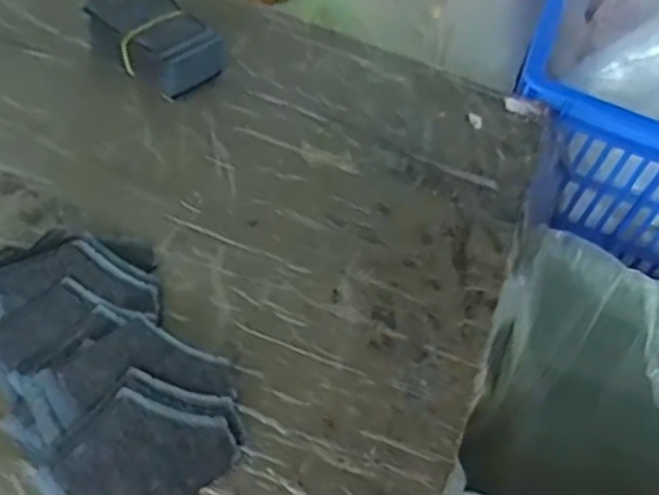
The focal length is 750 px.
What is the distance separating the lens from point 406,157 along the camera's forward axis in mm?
661

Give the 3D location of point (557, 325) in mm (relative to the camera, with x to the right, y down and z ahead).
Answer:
(241, 85, 818)

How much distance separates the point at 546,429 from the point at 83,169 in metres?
0.60

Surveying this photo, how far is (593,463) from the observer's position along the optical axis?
0.89 m

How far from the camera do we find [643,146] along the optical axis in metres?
0.75

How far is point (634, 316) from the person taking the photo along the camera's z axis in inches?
31.18

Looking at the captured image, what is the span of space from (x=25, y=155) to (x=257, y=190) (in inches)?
7.32

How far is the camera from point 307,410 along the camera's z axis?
475mm

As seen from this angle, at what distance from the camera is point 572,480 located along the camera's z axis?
909mm

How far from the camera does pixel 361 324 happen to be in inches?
20.92

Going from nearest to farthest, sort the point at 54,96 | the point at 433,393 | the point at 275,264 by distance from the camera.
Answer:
the point at 433,393 < the point at 275,264 < the point at 54,96

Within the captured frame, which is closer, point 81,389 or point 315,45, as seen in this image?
point 81,389

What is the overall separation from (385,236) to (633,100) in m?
0.36

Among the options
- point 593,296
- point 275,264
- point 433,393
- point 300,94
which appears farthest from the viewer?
point 593,296

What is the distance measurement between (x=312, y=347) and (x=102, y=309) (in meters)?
0.14

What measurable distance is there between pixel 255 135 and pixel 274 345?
0.703ft

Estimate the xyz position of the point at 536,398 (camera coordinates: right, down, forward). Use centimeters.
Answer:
(23.3, 17.1, 86.2)

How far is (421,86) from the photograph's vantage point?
2.389 ft

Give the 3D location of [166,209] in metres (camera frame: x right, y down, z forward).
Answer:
(-0.126, -0.029, 0.573)

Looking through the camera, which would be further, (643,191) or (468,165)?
(643,191)

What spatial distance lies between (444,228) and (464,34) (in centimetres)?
31.0

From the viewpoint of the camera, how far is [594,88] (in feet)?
2.62

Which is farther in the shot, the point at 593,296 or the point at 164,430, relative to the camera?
the point at 593,296
